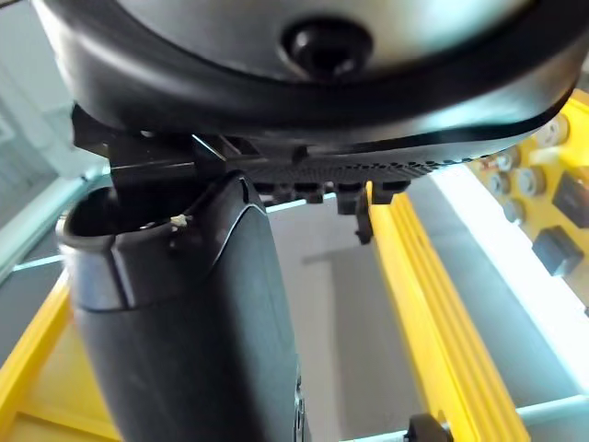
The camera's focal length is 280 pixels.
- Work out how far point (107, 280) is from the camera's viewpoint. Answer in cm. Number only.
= 4.9
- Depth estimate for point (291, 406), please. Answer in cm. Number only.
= 9.1
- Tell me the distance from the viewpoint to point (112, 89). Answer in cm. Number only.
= 5.6
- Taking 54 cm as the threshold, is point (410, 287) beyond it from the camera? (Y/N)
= N
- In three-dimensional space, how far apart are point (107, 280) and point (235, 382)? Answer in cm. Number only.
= 3.5
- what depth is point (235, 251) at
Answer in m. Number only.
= 0.064
